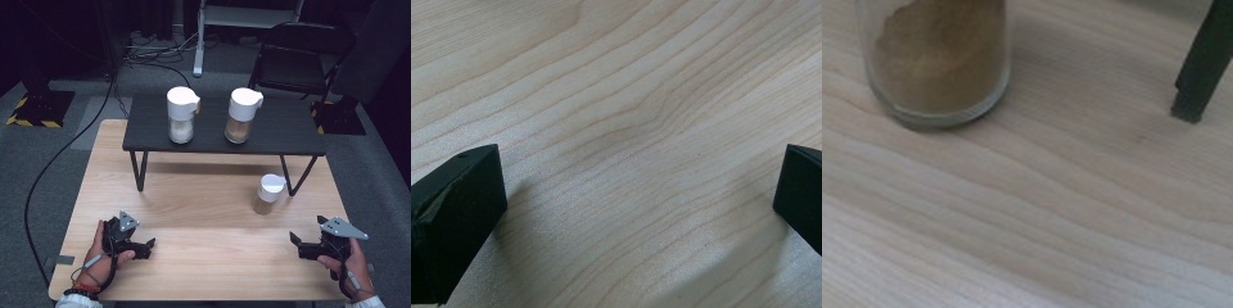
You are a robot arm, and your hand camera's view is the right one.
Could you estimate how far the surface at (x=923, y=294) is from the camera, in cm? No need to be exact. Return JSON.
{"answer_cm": 16}
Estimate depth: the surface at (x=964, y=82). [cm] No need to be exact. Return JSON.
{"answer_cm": 19}
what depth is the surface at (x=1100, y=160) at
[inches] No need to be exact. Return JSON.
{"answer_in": 8}
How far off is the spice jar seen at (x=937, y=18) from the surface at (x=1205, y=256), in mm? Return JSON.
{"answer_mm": 124}
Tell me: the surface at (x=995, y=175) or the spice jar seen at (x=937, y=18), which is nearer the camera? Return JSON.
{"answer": "spice jar seen at (x=937, y=18)"}
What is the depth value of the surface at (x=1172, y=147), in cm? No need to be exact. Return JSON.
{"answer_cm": 22}
